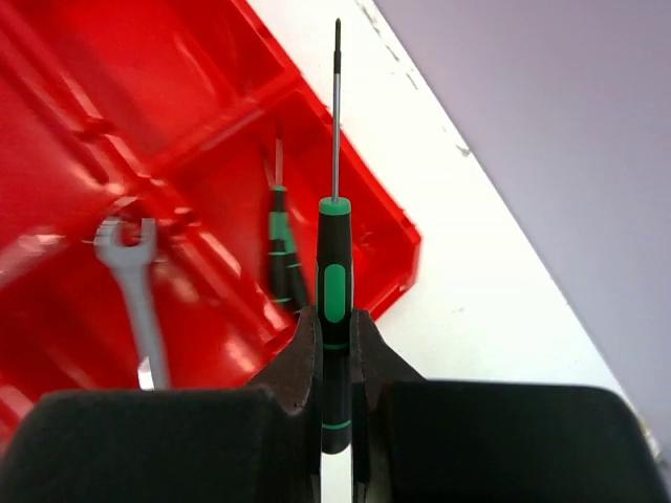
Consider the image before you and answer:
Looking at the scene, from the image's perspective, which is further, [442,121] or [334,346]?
[442,121]

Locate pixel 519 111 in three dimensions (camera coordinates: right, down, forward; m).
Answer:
(0.155, -0.124, 0.355)

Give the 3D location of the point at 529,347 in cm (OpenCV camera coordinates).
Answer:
(19.9, 9.8, 43.2)

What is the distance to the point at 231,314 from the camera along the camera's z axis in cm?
25.5

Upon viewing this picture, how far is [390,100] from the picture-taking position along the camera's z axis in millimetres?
383

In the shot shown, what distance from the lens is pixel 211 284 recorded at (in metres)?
0.237

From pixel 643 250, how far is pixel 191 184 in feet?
1.235

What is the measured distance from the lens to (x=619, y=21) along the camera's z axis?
10.44 inches

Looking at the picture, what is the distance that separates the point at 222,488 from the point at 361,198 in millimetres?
277

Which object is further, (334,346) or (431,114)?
(431,114)

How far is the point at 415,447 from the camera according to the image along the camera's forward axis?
3.2cm

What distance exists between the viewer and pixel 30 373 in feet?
0.708

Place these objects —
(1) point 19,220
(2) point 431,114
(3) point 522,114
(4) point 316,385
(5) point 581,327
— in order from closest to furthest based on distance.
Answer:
(4) point 316,385, (1) point 19,220, (3) point 522,114, (2) point 431,114, (5) point 581,327

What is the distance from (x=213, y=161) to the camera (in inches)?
10.79

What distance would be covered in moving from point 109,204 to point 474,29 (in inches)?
12.08

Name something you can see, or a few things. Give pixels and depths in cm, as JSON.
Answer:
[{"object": "slim green-and-black screwdriver", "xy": [333, 278], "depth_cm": 12.0}]

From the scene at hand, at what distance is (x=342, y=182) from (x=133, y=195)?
0.140 metres

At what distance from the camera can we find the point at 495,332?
415 millimetres
